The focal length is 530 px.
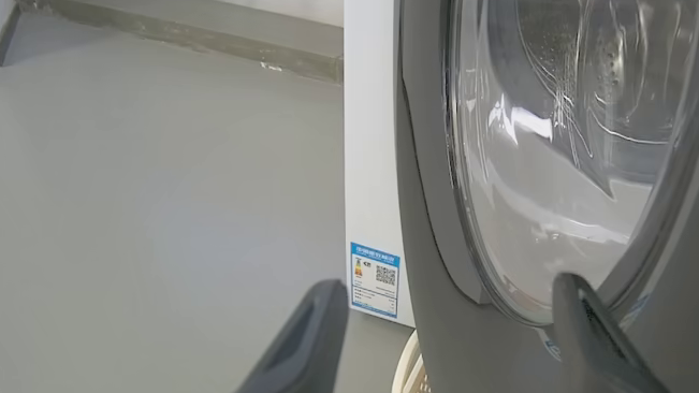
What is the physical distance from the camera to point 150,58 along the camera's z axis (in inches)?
57.57

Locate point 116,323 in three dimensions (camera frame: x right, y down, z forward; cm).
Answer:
(-27.6, 15.5, 70.9)

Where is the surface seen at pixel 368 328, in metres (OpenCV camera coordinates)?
(0.026, 0.170, 0.690)

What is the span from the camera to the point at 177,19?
57.14 inches

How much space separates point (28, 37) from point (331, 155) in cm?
100.4

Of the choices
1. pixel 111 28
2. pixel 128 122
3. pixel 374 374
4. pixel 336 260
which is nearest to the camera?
pixel 374 374

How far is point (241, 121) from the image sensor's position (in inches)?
46.10

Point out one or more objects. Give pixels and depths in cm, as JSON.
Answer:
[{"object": "low grey kerb", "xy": [176, 23], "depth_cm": 144.6}, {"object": "smooth grey floor", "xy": [47, 178], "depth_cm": 98.5}]

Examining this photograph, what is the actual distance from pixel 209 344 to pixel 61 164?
1.738ft

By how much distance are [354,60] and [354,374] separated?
35.7cm

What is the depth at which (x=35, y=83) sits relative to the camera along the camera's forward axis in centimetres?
131.8

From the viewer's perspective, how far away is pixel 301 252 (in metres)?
0.818

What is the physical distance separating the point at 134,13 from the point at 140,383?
1.138 meters

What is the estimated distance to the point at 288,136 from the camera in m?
1.120

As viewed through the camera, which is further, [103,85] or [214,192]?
[103,85]

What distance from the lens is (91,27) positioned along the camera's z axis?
5.430 ft

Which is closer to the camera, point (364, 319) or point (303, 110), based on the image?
point (364, 319)

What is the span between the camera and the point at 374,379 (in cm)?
62.2
